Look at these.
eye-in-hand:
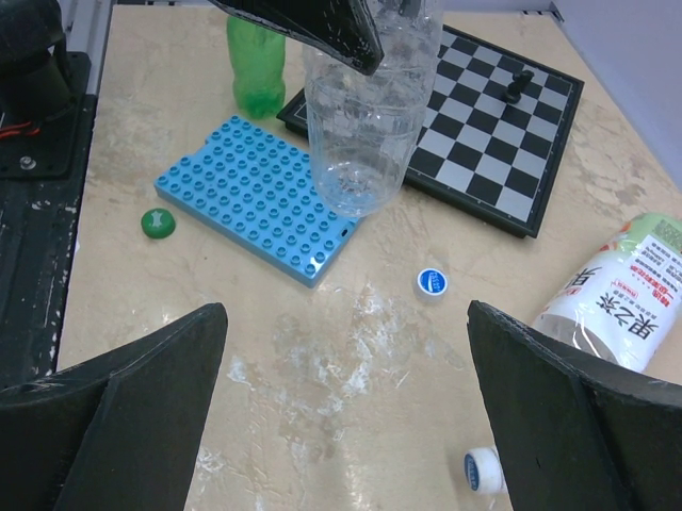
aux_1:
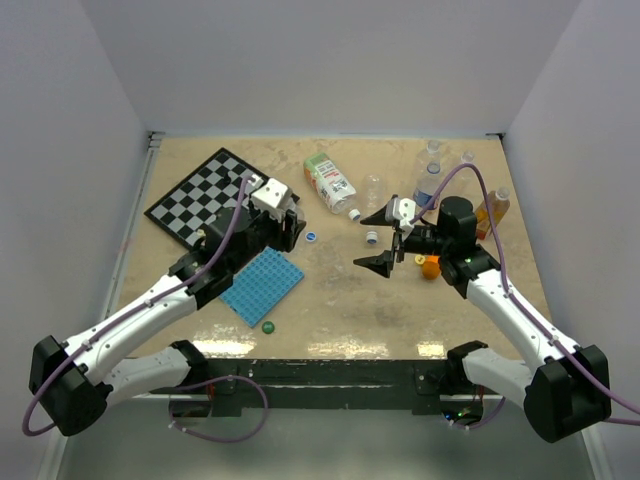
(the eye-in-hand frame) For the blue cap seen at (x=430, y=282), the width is 1.2 in.
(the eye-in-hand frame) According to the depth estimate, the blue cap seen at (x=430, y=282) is 15.6 in from the camera.
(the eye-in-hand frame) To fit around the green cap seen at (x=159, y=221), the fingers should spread 1.2 in.
